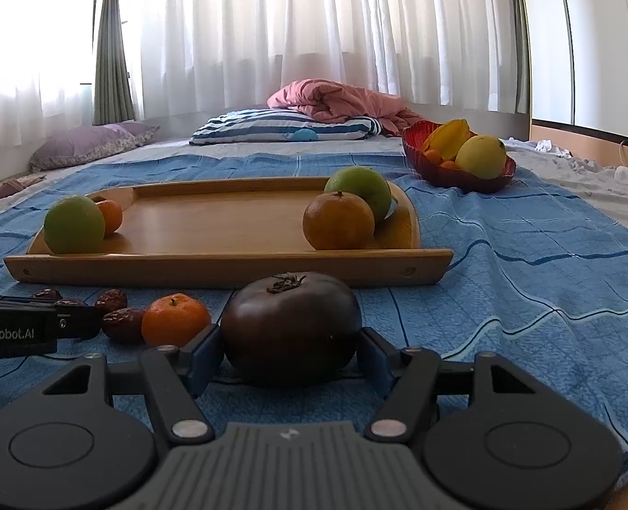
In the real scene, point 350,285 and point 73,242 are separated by 0.23 m, point to point.
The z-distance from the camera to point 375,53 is 1.52 m.
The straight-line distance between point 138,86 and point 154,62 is 0.17 m.
